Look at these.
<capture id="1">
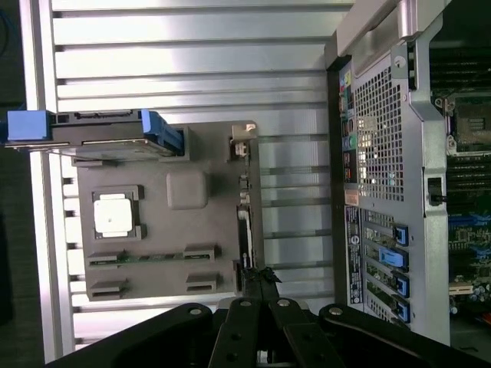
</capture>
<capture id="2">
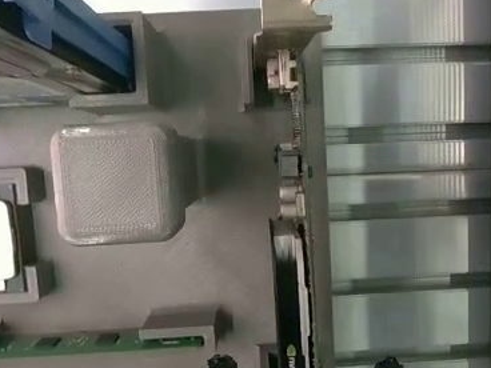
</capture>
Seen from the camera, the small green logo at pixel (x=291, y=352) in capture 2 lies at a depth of 19 cm.
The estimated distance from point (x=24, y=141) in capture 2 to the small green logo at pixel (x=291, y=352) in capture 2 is 17 cm.
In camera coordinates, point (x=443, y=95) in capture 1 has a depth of 36 cm.
